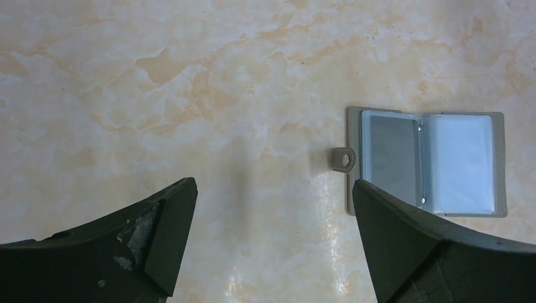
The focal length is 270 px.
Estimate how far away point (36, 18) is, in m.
0.221
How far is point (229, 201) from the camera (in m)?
0.233
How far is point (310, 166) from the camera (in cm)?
25.1
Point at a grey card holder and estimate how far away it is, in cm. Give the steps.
Pixel: (430, 154)
Edge pixels: (355, 160), (504, 163)
Size in pixels = √((504 − 355)² + (163 − 160)²) = 149 px
True size ≈ 14.9 cm
Depth = focal length × true size ÷ size in pixels = 270 × 14.9 ÷ 149 = 27.0 cm
